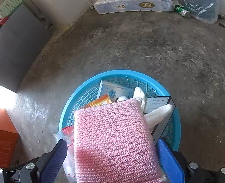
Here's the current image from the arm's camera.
Work out how far the dark cabinet @ (12, 48) is from the camera's viewpoint. A rough figure will do. Tell me briefly. 622 mm.
Find the distance between the blue plastic basket @ (175, 133) and the camera. A rough figure will do. Tell me briefly. Close to 181 mm.
farther from camera: the surface at (174, 65) than the surface at (211, 134)? True or false? true
Depth reading at the surface at (191, 132)? A rough figure will do. Tell me briefly. 344 mm, roughly.
